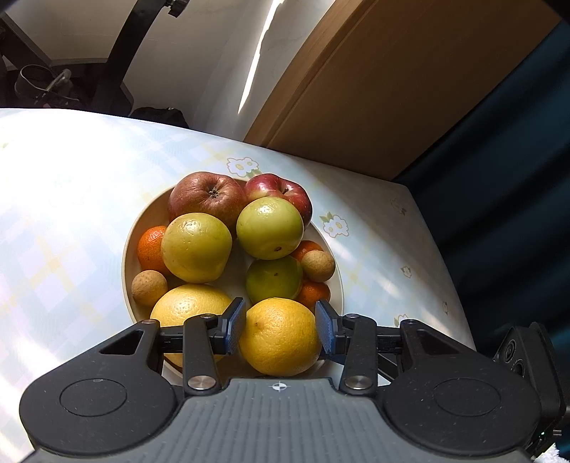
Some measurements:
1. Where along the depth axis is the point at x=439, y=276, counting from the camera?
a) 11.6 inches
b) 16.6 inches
b
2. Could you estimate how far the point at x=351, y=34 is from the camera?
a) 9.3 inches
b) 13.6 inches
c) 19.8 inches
a
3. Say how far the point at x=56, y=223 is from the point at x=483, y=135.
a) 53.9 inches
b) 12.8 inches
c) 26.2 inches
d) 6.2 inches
c
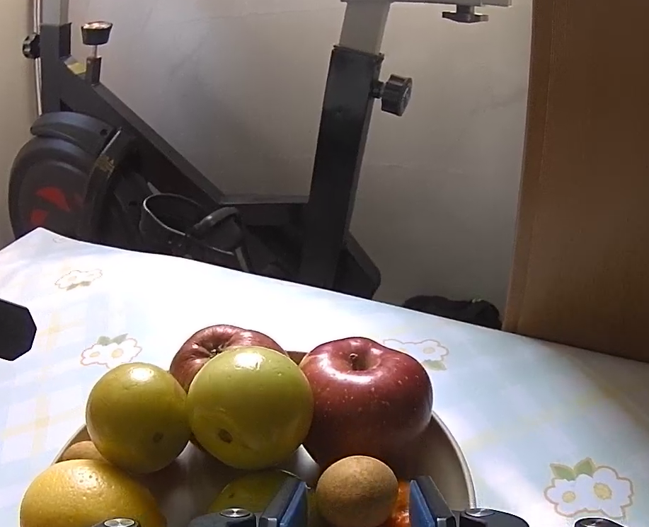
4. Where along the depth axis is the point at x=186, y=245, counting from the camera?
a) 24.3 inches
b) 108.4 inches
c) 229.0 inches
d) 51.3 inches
a
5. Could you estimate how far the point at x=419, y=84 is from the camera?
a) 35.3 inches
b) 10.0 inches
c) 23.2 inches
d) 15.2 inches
a
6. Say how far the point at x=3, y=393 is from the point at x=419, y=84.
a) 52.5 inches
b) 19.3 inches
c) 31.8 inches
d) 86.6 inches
c
